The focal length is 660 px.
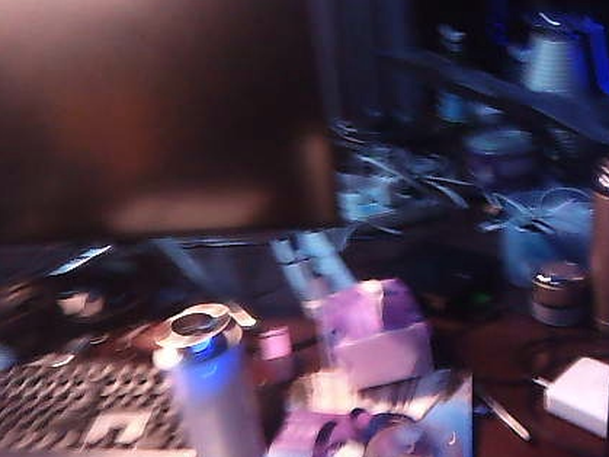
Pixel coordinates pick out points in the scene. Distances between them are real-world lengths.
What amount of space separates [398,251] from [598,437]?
0.426 meters

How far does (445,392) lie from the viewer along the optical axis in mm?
706

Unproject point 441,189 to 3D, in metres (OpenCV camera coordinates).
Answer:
(0.241, -0.068, 1.154)

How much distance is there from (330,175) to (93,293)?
38.9 centimetres

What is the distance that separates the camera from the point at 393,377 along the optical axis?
0.727 m

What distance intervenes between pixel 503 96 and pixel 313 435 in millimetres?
612

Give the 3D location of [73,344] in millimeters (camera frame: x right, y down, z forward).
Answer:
(-299, 150, 870)

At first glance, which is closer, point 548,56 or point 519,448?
point 519,448

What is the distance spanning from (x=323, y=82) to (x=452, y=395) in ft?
1.248

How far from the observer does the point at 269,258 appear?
102.5 centimetres

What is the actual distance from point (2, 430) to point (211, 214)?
1.129ft

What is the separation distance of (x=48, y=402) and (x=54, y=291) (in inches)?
6.24

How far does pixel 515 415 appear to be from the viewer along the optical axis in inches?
26.66

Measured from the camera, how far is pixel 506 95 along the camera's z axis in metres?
1.016

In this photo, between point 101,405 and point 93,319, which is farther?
point 93,319

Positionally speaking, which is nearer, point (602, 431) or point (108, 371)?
point (602, 431)

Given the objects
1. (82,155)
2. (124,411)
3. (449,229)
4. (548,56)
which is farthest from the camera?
(548,56)

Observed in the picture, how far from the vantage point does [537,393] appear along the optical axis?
2.304 ft

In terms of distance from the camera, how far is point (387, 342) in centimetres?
71.0

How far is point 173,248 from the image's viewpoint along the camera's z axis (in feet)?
3.322

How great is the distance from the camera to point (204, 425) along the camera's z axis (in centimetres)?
56.8

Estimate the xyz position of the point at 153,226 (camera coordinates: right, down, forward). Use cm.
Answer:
(-20.2, -0.3, 89.4)

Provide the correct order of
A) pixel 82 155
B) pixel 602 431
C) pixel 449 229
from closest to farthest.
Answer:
pixel 602 431
pixel 82 155
pixel 449 229
